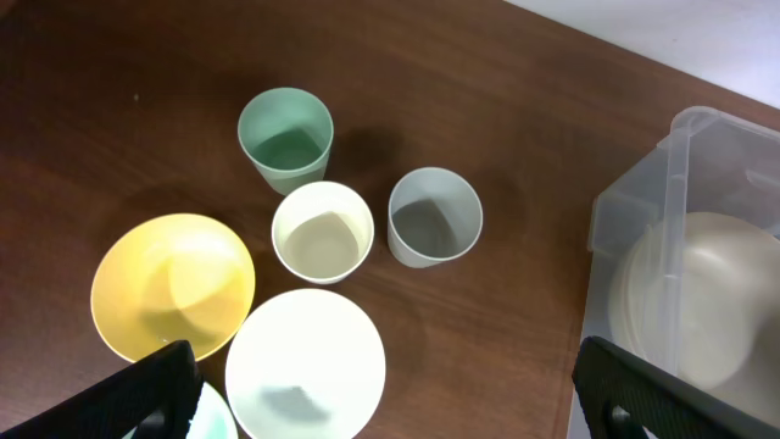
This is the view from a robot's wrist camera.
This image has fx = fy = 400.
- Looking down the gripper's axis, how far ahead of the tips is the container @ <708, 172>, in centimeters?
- Roughly 27.1 centimeters.
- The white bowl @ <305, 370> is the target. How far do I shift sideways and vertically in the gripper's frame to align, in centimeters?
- You'd move 7.4 centimeters left and 19.4 centimeters down.
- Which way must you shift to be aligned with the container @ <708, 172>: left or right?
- The answer is right.
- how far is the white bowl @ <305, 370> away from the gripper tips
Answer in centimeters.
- The gap is 27.3 centimeters.
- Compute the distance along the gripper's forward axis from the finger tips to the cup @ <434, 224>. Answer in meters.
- I'd say 0.283 meters.
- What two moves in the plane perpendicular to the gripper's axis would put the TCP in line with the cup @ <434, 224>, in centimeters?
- It's 4.3 centimeters right and 10.6 centimeters down in the gripper's frame.
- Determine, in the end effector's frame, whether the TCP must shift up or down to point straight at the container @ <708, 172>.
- You'd move down.
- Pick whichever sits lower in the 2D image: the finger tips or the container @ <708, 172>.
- In the 2D image, the finger tips appear lower than the container @ <708, 172>.
